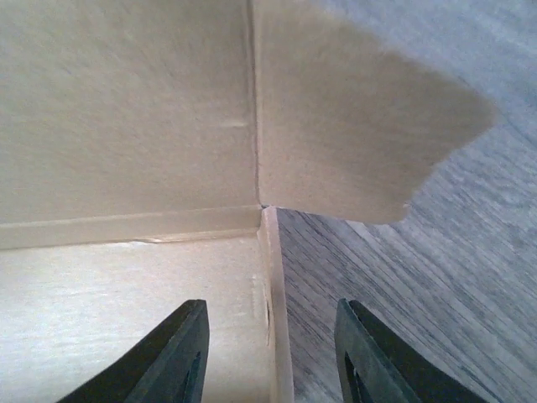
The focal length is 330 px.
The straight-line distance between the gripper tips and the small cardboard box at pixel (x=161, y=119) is 63 mm.
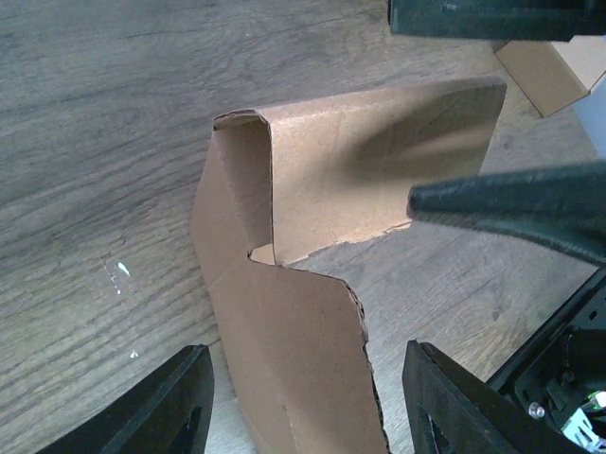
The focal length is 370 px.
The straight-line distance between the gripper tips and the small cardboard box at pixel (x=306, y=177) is 50 mm.
